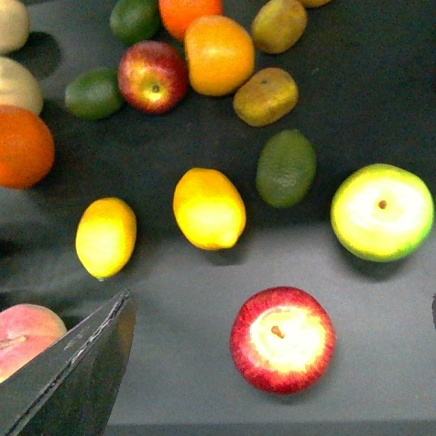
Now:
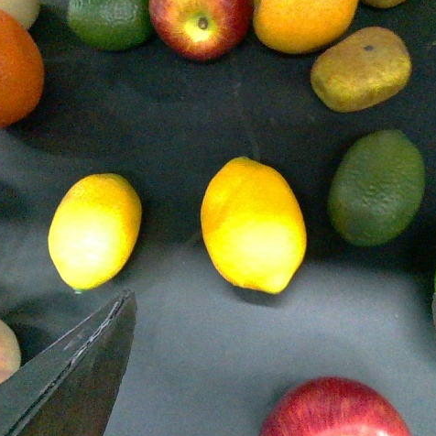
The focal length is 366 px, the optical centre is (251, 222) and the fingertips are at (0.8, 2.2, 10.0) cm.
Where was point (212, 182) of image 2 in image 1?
[177, 187]
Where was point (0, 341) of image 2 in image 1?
[54, 319]
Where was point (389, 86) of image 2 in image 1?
[284, 103]
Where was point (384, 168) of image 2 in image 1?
[282, 153]
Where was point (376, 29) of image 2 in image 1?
[269, 69]
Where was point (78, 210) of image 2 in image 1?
[91, 222]
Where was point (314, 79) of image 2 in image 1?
[235, 108]
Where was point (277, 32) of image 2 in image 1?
[205, 84]
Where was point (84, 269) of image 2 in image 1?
[103, 262]
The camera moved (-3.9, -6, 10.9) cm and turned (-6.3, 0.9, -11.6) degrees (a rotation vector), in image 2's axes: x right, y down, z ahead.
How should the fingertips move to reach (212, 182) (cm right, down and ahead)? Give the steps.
Same point in image 1: (177, 187)
Lens distortion: small
Without the rotation = (177, 187) rotated by (6.3, -0.9, 11.6) degrees = (182, 131)
Parallax in y = 131 - 182 = -51 px
Pixels from centre = 131 - 222 = -91 px
Depth = (focal length * move down - pixels from centre * move ahead) / parallax = (366 * (-6) - (-91) * 10.9) / (-51) = (-2196 - (-991.9)) / (-51) = -1204.1 / (-51) = 23.6 cm
Right of the camera = (x - centre x) * depth / focal length = (212 - 251) * 23.6 / 366 = -2.5 cm
Down from the camera = (y - centre y) * depth / focal length = (182 - 222) * 23.6 / 366 = -2.6 cm
From the fingertips = (right, down, depth) - fingertips = (-2.5, -2.6, 23.6) - (0.8, 2.2, 10.0) = (-3.3, -4.8, 13.6) cm
Would the fingertips close on that exact spot? no
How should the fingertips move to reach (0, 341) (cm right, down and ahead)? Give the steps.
Same point in image 1: (54, 319)
Lens distortion: small
Without the rotation = (54, 319) rotated by (6.3, -0.9, 11.6) degrees = (39, 236)
Parallax in y = 236 - 341 = -105 px
Pixels from centre = 236 - 222 = 14 px
Depth = (focal length * move down - pixels from centre * move ahead) / parallax = (366 * (-6) - 14 * 10.9) / (-105) = (-2196 - 152.6) / (-105) = -2348.6 / (-105) = 22.4 cm
Right of the camera ~ -15.6 cm
Down from the camera ~ 7.4 cm
From the fingertips = (right, down, depth) - fingertips = (-15.6, 7.4, 22.4) - (0.8, 2.2, 10.0) = (-16.4, 5.2, 12.4) cm
Would the fingertips close on that exact spot? no
